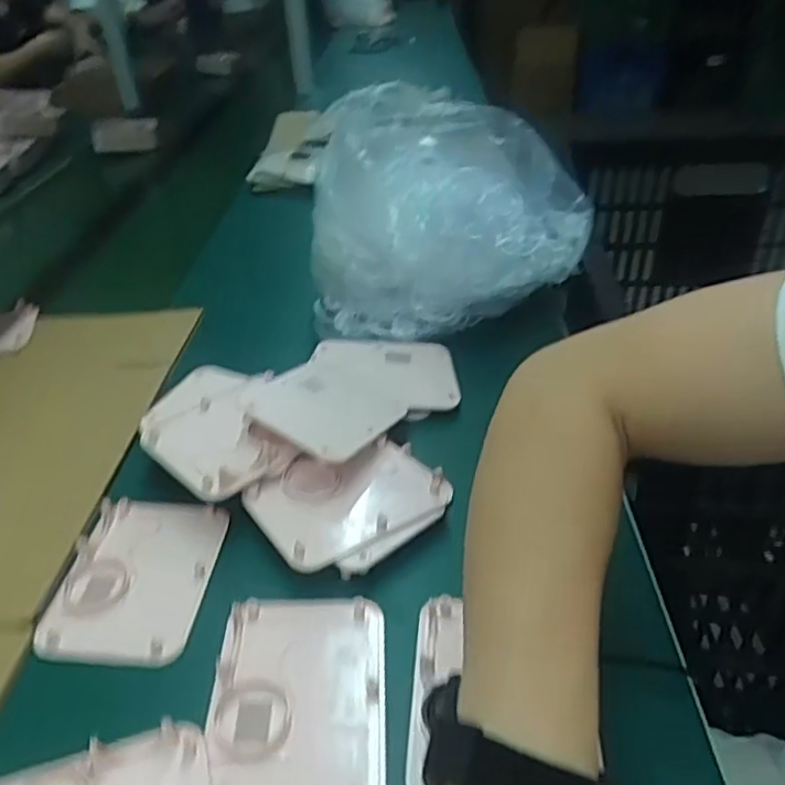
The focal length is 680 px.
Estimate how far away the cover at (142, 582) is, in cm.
46.2
